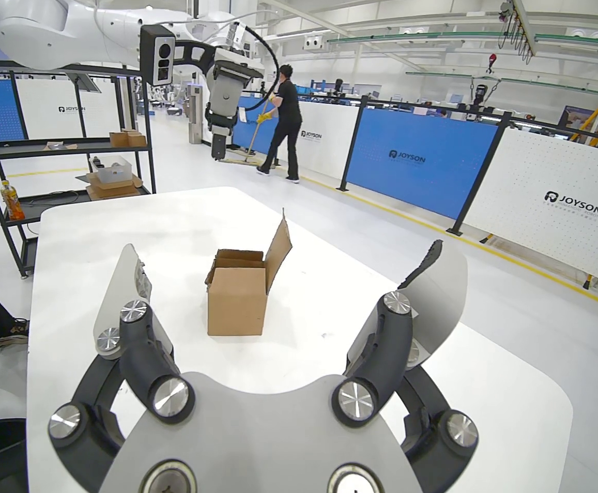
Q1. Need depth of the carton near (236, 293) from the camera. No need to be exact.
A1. 33 centimetres

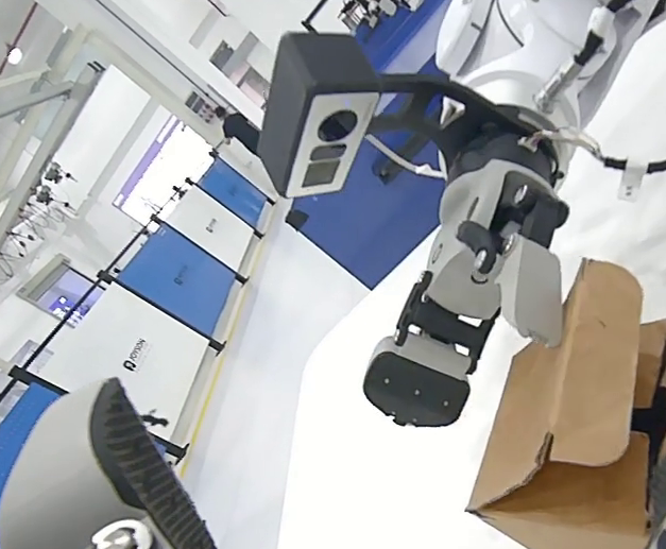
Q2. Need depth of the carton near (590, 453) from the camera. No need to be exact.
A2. 14 centimetres

